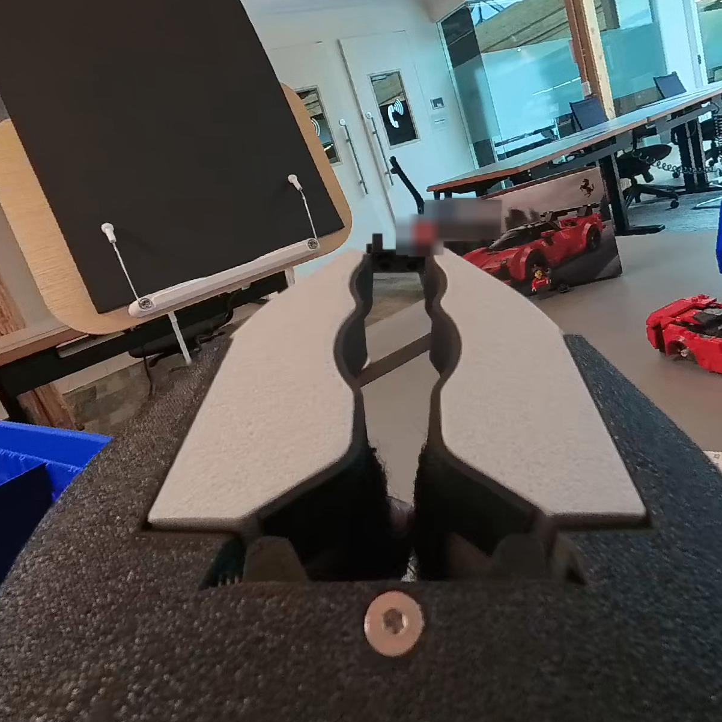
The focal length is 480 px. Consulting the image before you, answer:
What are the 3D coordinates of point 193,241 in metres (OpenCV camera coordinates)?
(-0.181, -0.139, 0.531)

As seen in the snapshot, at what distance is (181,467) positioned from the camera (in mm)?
76

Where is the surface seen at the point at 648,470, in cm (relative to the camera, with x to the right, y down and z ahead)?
(4.1, 1.4, 6.9)

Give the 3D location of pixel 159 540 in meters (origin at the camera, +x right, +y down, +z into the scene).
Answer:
(-0.025, 0.021, 0.068)

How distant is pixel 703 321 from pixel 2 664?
1.422ft

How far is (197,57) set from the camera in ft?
1.783

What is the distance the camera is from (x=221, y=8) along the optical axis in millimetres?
557

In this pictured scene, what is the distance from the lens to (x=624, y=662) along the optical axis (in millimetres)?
50

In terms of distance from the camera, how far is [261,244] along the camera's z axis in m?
0.557

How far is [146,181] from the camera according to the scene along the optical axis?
0.517 meters

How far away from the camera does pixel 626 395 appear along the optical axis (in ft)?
0.262

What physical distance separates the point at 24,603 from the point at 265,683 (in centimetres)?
3.2

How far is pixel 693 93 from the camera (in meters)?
3.349

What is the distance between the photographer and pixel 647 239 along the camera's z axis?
0.700 metres
